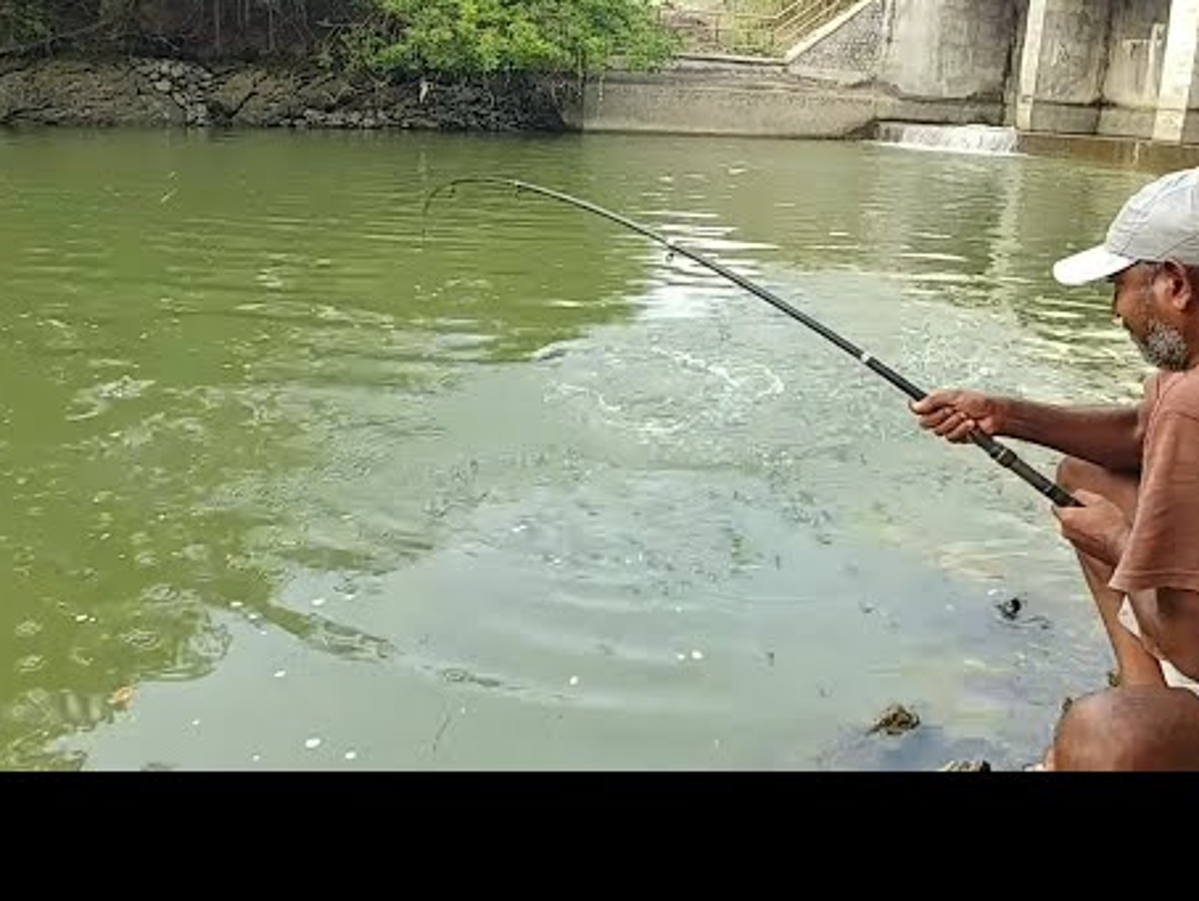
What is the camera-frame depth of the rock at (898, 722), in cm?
309.8
